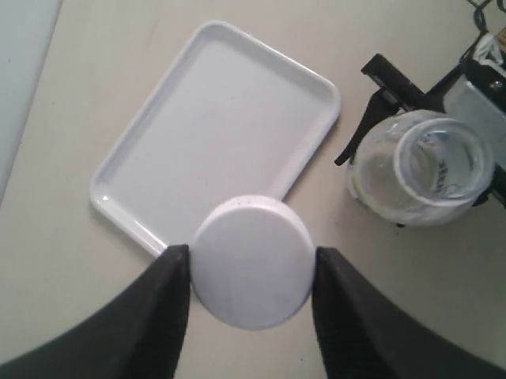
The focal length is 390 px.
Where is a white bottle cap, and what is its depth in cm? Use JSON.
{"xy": [253, 262], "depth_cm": 10.9}
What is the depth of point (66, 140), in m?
0.461
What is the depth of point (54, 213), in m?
0.448
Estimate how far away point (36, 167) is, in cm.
46.3
